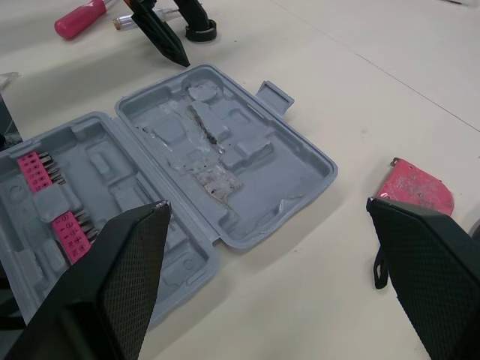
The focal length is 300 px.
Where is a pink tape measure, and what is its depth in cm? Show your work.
Location: (416, 187)
Edges: (387, 177), (452, 193)
Size in pixels = √((452 − 387)² + (193 − 177)²) = 67 px
Physical size ≈ 5.4 cm
Distance = focal length × physical size / size in pixels = 300 × 5.4 / 67 = 24.2 cm
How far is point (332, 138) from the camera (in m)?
0.30
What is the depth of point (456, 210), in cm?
25.7
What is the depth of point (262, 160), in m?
0.27
